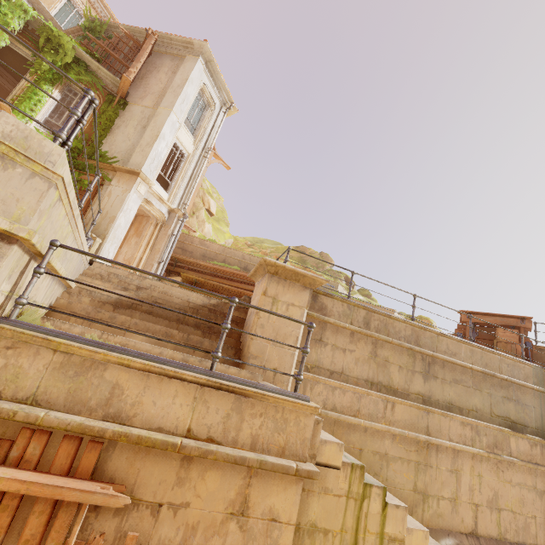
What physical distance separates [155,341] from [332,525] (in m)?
4.07

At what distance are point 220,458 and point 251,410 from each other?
58 centimetres

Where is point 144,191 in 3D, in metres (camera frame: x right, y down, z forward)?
(-5.62, -3.57, 11.95)

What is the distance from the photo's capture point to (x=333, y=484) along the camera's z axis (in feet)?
11.1

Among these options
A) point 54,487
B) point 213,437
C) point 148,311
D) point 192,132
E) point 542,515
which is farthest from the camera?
point 192,132

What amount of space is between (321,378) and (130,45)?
62.6 feet

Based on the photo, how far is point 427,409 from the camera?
22.9ft

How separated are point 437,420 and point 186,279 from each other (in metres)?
10.1

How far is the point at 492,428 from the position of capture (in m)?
7.39

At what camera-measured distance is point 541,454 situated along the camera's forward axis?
7.65 meters

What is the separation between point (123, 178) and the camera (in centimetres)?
1157

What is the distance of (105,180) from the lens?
38.2 feet

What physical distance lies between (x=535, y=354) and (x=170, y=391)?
13355 millimetres

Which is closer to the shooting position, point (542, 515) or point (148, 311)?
point (148, 311)

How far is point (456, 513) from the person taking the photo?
650 cm

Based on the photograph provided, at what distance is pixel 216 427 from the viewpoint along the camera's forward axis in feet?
10.3

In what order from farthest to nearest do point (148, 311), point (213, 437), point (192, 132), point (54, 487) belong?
1. point (192, 132)
2. point (148, 311)
3. point (213, 437)
4. point (54, 487)

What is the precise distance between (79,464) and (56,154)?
126 inches

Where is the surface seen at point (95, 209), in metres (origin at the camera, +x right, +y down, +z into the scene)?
(-7.15, -2.53, 11.03)

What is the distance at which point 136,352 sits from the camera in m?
3.12

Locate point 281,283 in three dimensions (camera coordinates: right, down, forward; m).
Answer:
(0.20, 0.26, 6.24)

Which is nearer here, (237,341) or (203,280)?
(237,341)

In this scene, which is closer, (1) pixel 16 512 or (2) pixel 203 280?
(1) pixel 16 512
